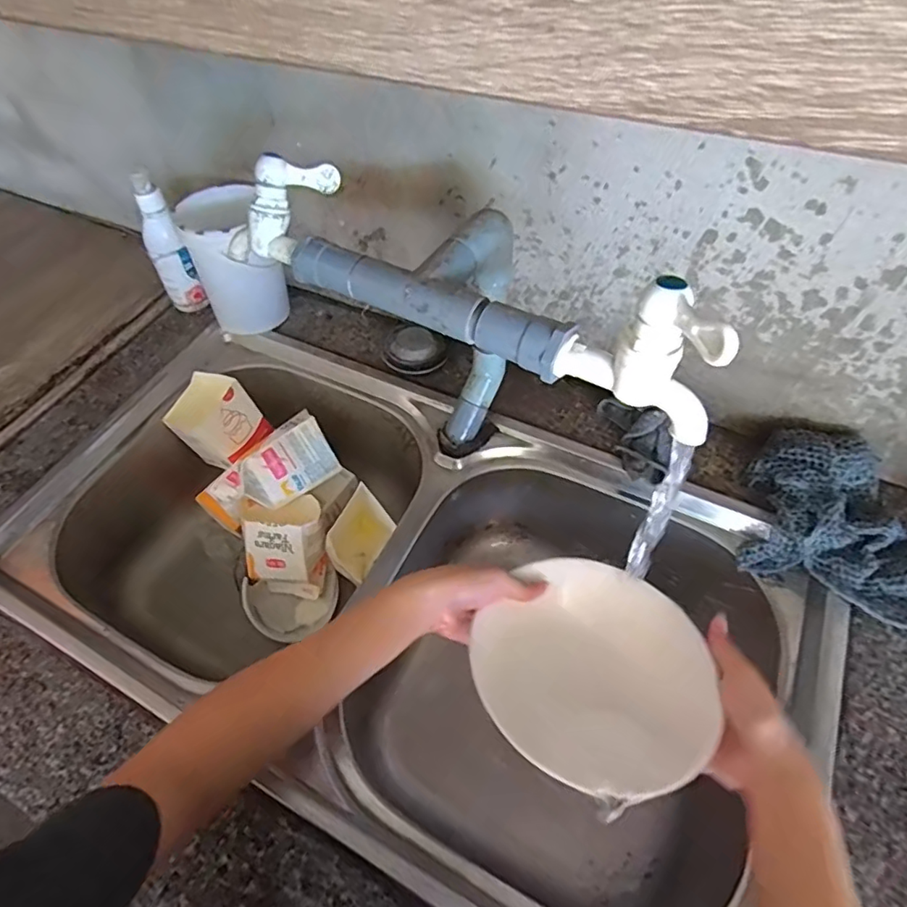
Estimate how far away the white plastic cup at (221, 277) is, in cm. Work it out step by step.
Edge pixels: (208, 187), (261, 333)
True size ≈ 18.7 cm
Apparent size = √((261 - 208)² + (333 - 187)²) = 155 px
Focal length ≈ 570 px
Depth = focal length · true size / apparent size = 570 · 18.7 / 155 = 68.8 cm
